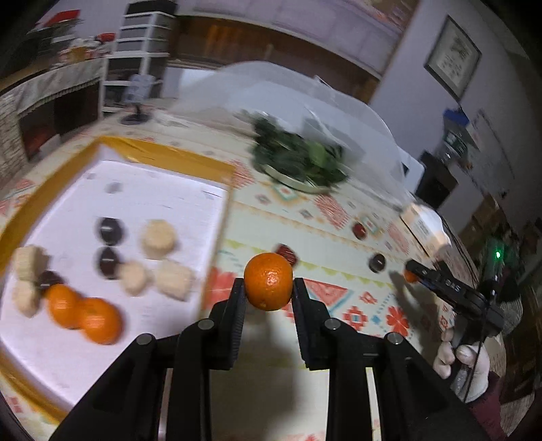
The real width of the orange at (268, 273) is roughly three centimetres.
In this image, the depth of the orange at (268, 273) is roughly eleven centimetres.
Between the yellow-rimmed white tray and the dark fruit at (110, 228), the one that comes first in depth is the dark fruit.
